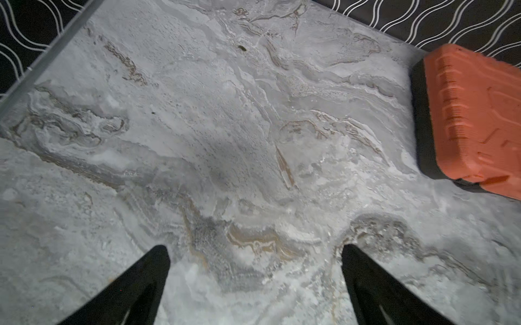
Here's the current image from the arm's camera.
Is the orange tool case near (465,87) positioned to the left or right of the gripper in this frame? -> Right
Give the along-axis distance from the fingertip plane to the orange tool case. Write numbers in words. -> Seven inches
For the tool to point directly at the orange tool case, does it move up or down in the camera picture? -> Up
